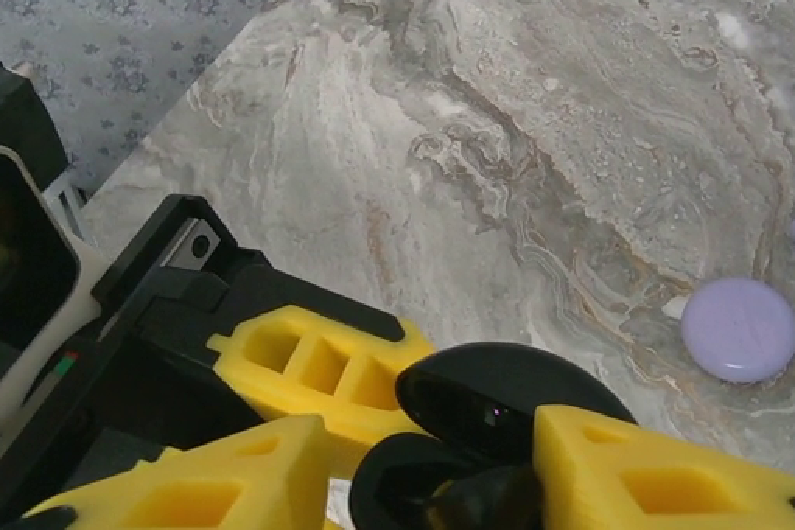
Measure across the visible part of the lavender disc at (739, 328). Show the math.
True span ≈ 4.9 cm
Edge pixels: (739, 277), (739, 383)
Span in the image = 383 - 277 = 106 px
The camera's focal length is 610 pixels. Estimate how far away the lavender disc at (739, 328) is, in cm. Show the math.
Depth = focal length · true span / span in the image = 610 · 4.9 / 106 = 28.2 cm
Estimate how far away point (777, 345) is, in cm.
27.0
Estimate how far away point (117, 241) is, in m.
0.582
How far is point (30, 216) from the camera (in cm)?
10.5
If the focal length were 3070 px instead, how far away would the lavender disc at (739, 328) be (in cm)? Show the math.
Depth = focal length · true span / span in the image = 3070 · 4.9 / 106 = 141.9 cm
